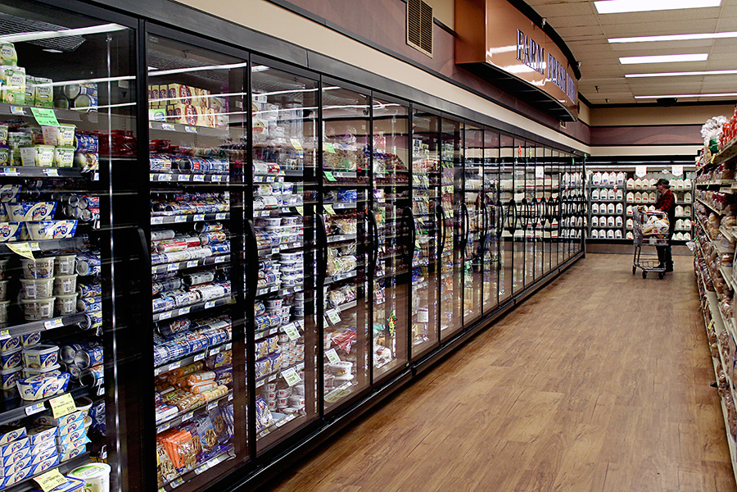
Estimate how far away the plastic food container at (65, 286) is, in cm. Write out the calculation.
Edges: (53, 284), (76, 284)
True span ≈ 8.3 cm
Span in pixels = 76 - 53 = 23 px
Focal length ≈ 610 px
Depth = focal length × true span / span in pixels = 610 × 8.3 / 23 = 220.1 cm
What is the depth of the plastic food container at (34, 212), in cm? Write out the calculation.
Edges: (7, 212), (55, 210)
True span ≈ 16.9 cm
Span in pixels = √((55 - 7)² + (212 - 210)²) = 48 px
Depth = focal length × true span / span in pixels = 610 × 16.9 / 48 = 214.8 cm
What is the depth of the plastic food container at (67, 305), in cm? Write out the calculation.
Edges: (66, 294), (66, 315)
True span ≈ 7.6 cm
Span in pixels = 315 - 294 = 21 px
Depth = focal length × true span / span in pixels = 610 × 7.6 / 21 = 220.8 cm
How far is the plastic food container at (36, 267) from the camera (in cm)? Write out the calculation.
Edges: (22, 267), (53, 265)
True span ≈ 11.5 cm
Span in pixels = √((53 - 22)² + (267 - 265)²) = 31 px
Depth = focal length × true span / span in pixels = 610 × 11.5 / 31 = 226.3 cm
